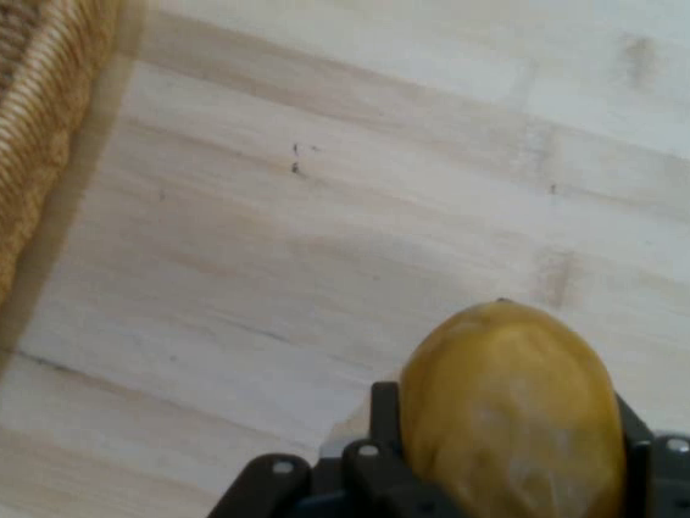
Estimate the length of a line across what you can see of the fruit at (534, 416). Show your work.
True size ≈ 4.4 cm
Opposite edges: (400, 416), (619, 416)
Size in pixels = 619 - 400 = 219 px
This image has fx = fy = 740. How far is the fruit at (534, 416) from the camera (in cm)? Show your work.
Distance from the camera = focal length * true size / size in pixels = 740 * 4.4 / 219 = 14.9 cm
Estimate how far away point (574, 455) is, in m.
0.139
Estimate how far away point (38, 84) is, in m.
0.196
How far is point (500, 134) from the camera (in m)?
0.275
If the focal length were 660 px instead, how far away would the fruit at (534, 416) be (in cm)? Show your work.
Distance from the camera = focal length * true size / size in pixels = 660 * 4.4 / 219 = 13.3 cm
